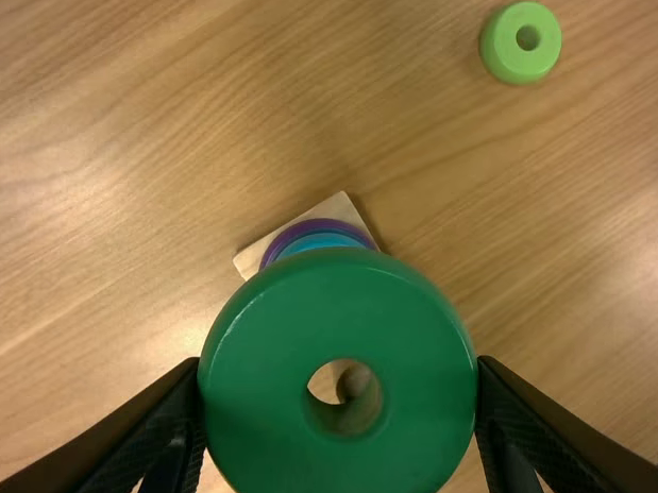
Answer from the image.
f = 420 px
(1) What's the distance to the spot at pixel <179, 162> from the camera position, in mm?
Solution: 271 mm
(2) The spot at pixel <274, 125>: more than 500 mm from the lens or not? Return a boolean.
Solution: false
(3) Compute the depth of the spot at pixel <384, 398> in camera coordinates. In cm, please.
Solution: 8.1 cm
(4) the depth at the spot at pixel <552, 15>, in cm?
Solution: 26.8 cm
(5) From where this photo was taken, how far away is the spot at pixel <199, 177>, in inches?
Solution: 10.8 in
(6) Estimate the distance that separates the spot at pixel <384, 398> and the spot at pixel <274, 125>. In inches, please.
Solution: 9.0 in
